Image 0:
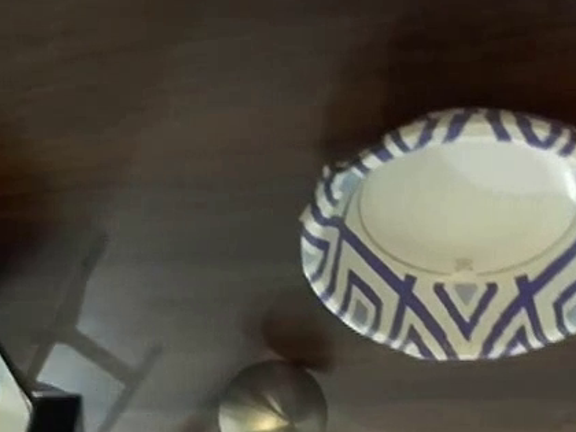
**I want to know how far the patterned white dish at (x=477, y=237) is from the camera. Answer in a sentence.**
The depth of the patterned white dish at (x=477, y=237) is 499 millimeters.

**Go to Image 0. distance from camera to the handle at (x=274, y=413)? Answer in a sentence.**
Relative to the camera, the handle at (x=274, y=413) sits at a depth of 580 millimeters.

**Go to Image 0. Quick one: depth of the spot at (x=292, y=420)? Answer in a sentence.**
The depth of the spot at (x=292, y=420) is 581 millimeters.

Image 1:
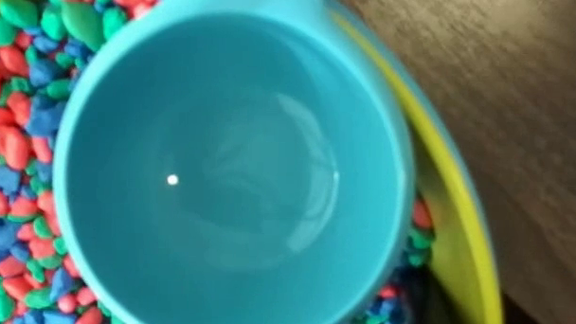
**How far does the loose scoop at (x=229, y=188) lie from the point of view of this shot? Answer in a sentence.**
The camera sees the loose scoop at (x=229, y=188) at a depth of 159 millimeters.

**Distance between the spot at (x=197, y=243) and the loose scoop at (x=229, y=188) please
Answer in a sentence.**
As the crow flies, the spot at (x=197, y=243) to the loose scoop at (x=229, y=188) is 14 millimeters.

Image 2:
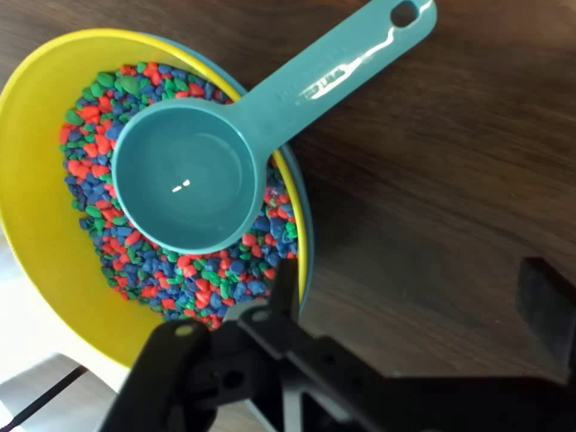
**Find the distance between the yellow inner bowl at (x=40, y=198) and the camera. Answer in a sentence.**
The camera sees the yellow inner bowl at (x=40, y=198) at a depth of 255 millimeters.

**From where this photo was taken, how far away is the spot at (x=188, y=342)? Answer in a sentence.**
The depth of the spot at (x=188, y=342) is 105 millimeters.

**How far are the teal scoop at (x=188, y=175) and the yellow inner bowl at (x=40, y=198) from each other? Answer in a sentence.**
From the teal scoop at (x=188, y=175) to the yellow inner bowl at (x=40, y=198) it is 115 millimeters.

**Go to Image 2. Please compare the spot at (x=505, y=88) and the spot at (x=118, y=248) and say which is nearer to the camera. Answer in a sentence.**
Between the spot at (x=505, y=88) and the spot at (x=118, y=248), the one more in the foreground is the spot at (x=505, y=88).

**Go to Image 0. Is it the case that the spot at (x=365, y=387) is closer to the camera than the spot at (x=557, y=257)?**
Nope.

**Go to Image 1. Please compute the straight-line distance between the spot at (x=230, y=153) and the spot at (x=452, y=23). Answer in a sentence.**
The distance of the spot at (x=230, y=153) from the spot at (x=452, y=23) is about 105 millimeters.

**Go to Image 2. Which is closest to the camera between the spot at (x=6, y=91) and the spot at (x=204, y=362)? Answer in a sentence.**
Between the spot at (x=6, y=91) and the spot at (x=204, y=362), the lens is nearest to the spot at (x=204, y=362).

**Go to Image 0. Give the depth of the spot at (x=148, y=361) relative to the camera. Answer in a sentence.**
The spot at (x=148, y=361) lies at roughly 621 millimeters from the camera.

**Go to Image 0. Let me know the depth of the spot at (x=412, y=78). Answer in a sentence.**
Along the camera's viewing axis, the spot at (x=412, y=78) is 447 millimeters out.

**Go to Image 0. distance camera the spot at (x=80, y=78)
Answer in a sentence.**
Along the camera's viewing axis, the spot at (x=80, y=78) is 466 millimeters out.

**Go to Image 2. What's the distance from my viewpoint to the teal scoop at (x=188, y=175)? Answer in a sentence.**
Along the camera's viewing axis, the teal scoop at (x=188, y=175) is 189 millimeters out.

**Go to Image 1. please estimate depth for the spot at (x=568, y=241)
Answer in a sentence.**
From where the picture was taken, the spot at (x=568, y=241) is about 247 millimeters away.

